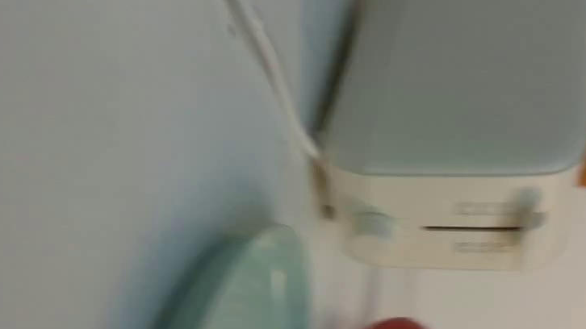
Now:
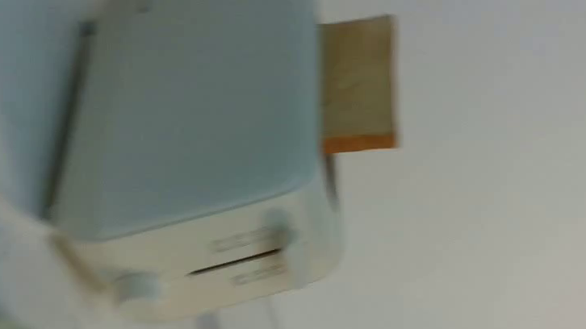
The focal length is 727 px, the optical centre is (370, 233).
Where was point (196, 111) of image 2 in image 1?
[474, 73]
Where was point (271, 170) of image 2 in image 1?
[542, 147]
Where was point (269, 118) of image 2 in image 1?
[546, 96]
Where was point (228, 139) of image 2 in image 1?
[503, 107]
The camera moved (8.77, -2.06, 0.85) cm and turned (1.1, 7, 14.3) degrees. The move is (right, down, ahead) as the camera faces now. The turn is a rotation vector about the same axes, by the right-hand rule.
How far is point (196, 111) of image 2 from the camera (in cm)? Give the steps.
In image 1: (474, 73)
Lens distortion: small
Without the rotation = (474, 73) rotated by (-1.1, -7, -14.3) degrees = (345, 79)
Disparity in x = 345 − 196 = 149 px
Pixels from centre = 345 − 370 = -25 px
Depth = (focal length × move right − pixels from centre × move ahead) / disparity = (727 × 8.77 − (-25) × 0.85) / 149 = (6375.79 − (-21.25)) / 149 = 6397.04 / 149 = 42.9 cm
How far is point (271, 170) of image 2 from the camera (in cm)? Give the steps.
In image 1: (542, 147)
Lens distortion: small
Without the rotation = (542, 147) rotated by (-1.1, -7, -14.3) degrees = (427, 134)
Disparity in x = 427 − 271 = 156 px
Pixels from centre = 427 − 370 = 57 px
Depth = (focal length × move right − pixels from centre × move ahead) / disparity = (727 × 8.77 − 57 × 0.85) / 156 = (6375.79 − 48.45) / 156 = 6327.34 / 156 = 40.6 cm
